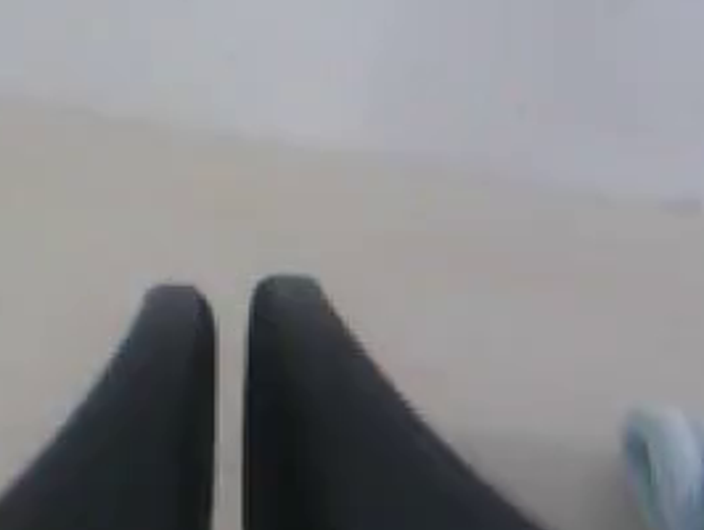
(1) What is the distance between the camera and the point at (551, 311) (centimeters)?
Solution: 62.4
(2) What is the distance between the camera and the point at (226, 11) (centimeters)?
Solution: 65.5
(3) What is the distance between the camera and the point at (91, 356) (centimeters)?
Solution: 50.2
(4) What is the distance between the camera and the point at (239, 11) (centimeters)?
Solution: 65.6
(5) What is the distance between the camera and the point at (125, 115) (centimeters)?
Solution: 68.2
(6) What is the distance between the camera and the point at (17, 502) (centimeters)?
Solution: 7.8
